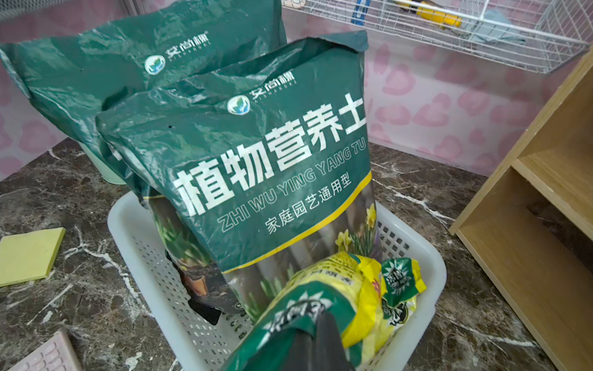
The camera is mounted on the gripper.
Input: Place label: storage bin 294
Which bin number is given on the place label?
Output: Bin 294
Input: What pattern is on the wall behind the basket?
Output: Pink hearts
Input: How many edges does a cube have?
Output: A cube has 12 edges.
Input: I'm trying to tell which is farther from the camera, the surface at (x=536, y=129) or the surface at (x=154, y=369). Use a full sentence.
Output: Given the surface at (x=536, y=129) and the surface at (x=154, y=369), the farther one from the lens is the surface at (x=154, y=369).
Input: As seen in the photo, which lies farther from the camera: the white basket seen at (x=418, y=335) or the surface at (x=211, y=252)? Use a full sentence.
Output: Of the white basket seen at (x=418, y=335) and the surface at (x=211, y=252), the one farther from the camera is the white basket seen at (x=418, y=335).
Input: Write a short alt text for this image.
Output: Green bags of plant soil and smaller packets in a white basket.
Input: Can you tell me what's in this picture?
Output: A white plastic basket on a dark marbled surface holds large green bags with Chinese writing and some smaller green and yellow packets, with a wooden shelf to the right and a white wire rack above.
